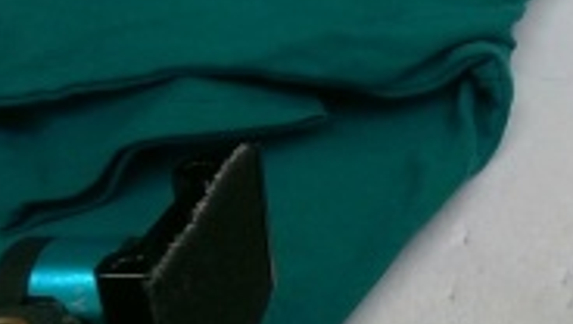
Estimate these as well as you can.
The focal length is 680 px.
**Question:** Estimate the real-world distance between the surface at (278,119) and the surface at (506,51). Answer in inches. No need to be exact. Tell me briefly.
**Answer:** About 3 in.

**Question:** What's the distance from my viewpoint to the surface at (506,51) in inches? No need to be exact. Tell me briefly.
**Answer:** It's about 9 in away.

**Question:** What's the z-distance of the surface at (29,166) from the camera in inches? No need to be exact. Tell me briefly.
**Answer:** 9 in from the camera.

**Question:** The surface at (278,119) and the surface at (60,17): which of them is farther from the lens? Tell me briefly.
**Answer:** The surface at (60,17), it's more distant.

**Question:** Depth ordering question: the surface at (191,73) in front of the surface at (319,309) relative to the camera?
**Answer:** No.

**Question:** How far is the surface at (126,76) from me, looking through this camera in inches? No need to be exact. Tell me briefly.
**Answer:** About 9 in.

**Question:** If you stretched a string from the surface at (60,17) straight to the surface at (126,76), how long would it be in inches? No need to be exact. Tell me briefly.
**Answer:** roughly 3 in

